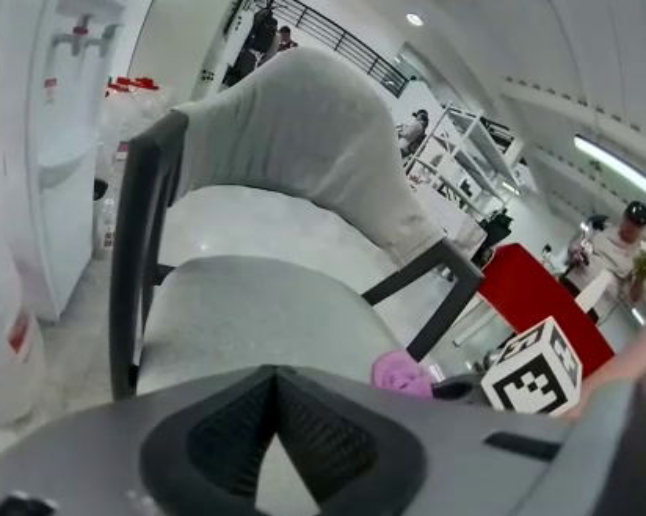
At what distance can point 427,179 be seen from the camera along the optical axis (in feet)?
10.858

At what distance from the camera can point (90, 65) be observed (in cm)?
22.8

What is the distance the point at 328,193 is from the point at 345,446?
460mm

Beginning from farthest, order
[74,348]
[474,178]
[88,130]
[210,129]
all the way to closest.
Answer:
[474,178], [74,348], [88,130], [210,129]

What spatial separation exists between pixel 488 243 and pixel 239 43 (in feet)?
12.372

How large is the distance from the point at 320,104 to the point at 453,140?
3435 millimetres

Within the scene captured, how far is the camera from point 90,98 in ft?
0.946

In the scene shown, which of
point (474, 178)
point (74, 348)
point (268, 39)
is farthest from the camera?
point (474, 178)

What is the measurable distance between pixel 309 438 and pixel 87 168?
700 millimetres

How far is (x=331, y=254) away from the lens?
1651 millimetres

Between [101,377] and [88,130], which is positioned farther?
[101,377]

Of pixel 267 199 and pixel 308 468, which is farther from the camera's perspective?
pixel 267 199

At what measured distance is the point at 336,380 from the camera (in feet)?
0.316

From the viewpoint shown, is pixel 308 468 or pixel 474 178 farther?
pixel 474 178

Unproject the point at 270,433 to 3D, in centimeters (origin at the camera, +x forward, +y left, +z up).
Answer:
(9.8, 2.2, -8.5)

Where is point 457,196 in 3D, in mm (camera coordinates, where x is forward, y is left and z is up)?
(3647, -2191, 961)

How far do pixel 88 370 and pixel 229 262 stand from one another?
0.503m

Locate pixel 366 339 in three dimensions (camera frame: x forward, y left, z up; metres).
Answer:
(0.392, -0.075, -0.136)

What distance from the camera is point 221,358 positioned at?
221 millimetres

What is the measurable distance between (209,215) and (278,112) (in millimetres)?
996

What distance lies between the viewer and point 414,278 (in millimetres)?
488

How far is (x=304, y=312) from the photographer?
1.175 feet

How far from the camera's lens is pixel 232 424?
71 millimetres
